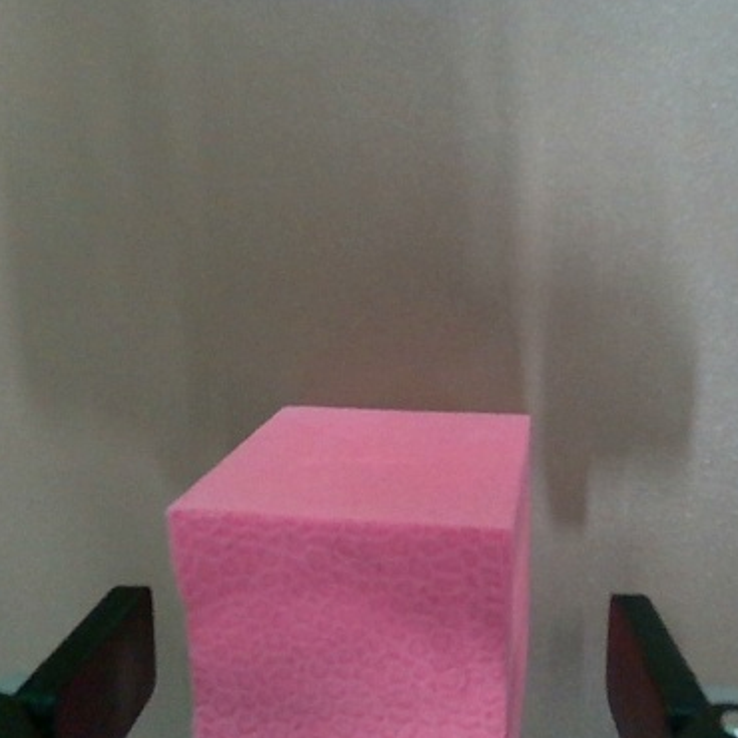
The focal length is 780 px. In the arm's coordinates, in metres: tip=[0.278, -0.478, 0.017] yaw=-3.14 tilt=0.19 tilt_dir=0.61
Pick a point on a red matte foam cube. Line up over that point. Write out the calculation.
Red matte foam cube: pixel (356, 633)
Where the gripper would land: (382, 633)
Error right in the picture ≈ 0.003 m
Error up in the picture ≈ 0.022 m
Picture right, in the arm's axes = (cos(yaw), sin(yaw)) = (cos(-3.14), sin(-3.14)) = (-1.000, -0.002)
Picture up, in the arm's axes = (-sin(yaw), cos(yaw)) = (0.002, -1.000)
Move = error right · picture right + error up · picture up = 0.003 · (-1.000, -0.002) + 0.022 · (0.002, -1.000) = (-0.003, -0.022) m
New position = tip + move = (0.278, -0.478) + (-0.003, -0.022) = (0.275, -0.500) m
Length of the move = √((-0.003)² + (-0.022)²) = 0.022 m
Lined up before the move (within 0.02 m)? 0.022 ≥ 0.02, so no
